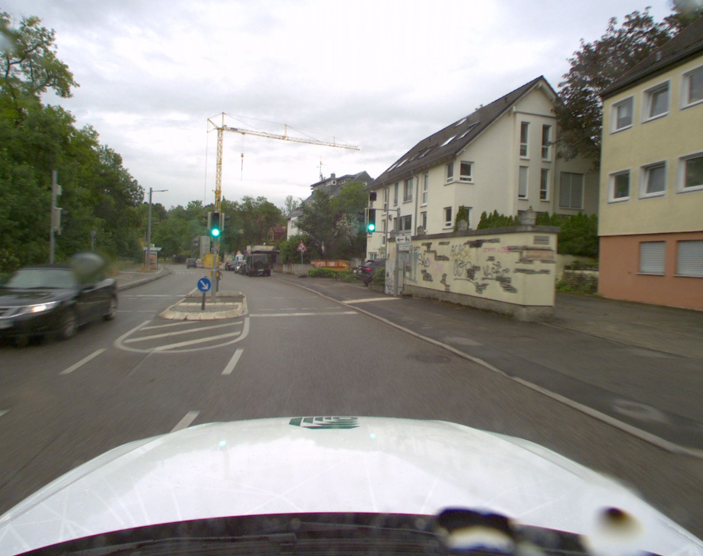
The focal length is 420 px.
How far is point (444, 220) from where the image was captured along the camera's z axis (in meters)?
27.3

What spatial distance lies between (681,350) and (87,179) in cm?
5828

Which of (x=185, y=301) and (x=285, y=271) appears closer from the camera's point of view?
(x=185, y=301)

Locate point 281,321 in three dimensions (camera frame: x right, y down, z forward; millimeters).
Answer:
(-1815, 1065, 10467)

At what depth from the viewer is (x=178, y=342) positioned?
7665 mm

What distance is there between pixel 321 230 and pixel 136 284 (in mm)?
21774

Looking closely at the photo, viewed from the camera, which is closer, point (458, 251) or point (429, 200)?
point (458, 251)

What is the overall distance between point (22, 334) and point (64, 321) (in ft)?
2.28

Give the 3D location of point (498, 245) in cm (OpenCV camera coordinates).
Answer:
(373, -86, 1116)

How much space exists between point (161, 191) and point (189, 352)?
41.9m

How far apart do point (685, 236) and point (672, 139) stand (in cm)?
317

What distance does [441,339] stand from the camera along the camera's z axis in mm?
8087

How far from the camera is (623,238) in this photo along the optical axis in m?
16.4

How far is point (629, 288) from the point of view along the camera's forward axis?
16.2 meters

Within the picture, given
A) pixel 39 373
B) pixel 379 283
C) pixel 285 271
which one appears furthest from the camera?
pixel 285 271

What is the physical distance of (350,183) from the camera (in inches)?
2050

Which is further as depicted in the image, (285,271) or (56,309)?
(285,271)

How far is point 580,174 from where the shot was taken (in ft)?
94.7

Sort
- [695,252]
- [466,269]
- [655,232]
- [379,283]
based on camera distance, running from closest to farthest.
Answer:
[466,269] → [695,252] → [655,232] → [379,283]

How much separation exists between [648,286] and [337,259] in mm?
30592

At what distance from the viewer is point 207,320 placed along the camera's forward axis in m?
10.6

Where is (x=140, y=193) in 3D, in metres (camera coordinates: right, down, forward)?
(-34.10, -13.44, 63.99)

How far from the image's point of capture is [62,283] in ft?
32.1
